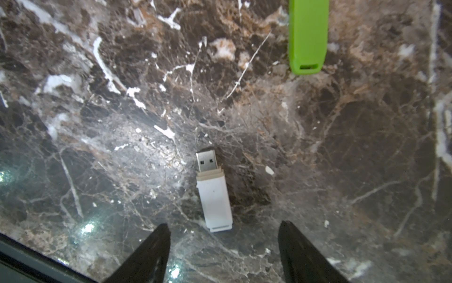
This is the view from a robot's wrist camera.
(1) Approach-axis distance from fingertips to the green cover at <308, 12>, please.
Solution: 42 millimetres.
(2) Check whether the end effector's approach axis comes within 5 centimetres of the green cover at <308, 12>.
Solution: Nope.
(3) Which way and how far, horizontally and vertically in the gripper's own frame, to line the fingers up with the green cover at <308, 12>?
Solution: Right 44 millimetres, up 107 millimetres.
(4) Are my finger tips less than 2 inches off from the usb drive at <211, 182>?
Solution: Yep.
